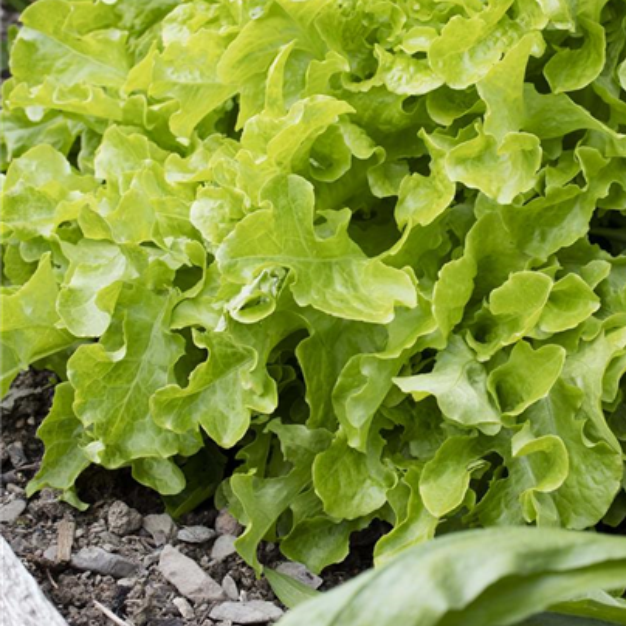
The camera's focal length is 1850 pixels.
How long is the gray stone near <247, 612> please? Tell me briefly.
Around 27 millimeters, longest side.
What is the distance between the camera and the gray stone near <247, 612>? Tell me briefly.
710 millimeters or so.
